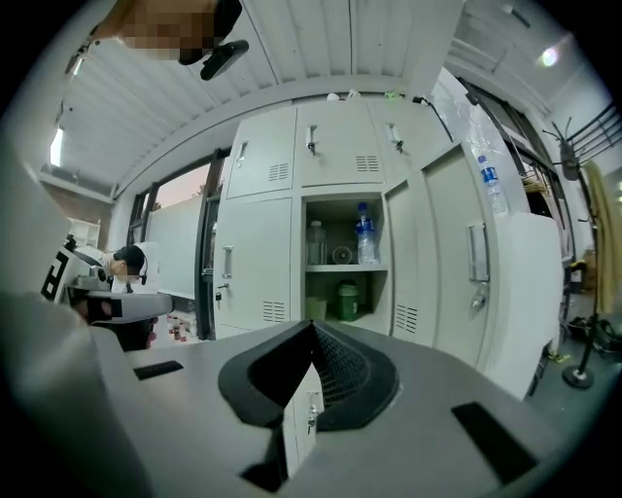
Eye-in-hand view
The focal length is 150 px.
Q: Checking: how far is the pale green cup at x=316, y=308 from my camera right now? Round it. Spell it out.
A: forty-five centimetres
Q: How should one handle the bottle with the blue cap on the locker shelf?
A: It should be gripped gently around its body and kept upright, so that it is neither crushed nor tipped over.
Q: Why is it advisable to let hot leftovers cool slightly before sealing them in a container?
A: Letting them cool slightly allows steam to escape, which reduces condensation inside the container.
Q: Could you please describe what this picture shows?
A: The picture shows a wide-angle view of a room with a pale locker cabinet holding bottles and cups in an open compartment, a coat stand to the right, a person leaning forward in the background to the left, and part of a gripper in the foreground.
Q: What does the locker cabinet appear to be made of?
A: The cabinet appears to be made of painted sheet metal.
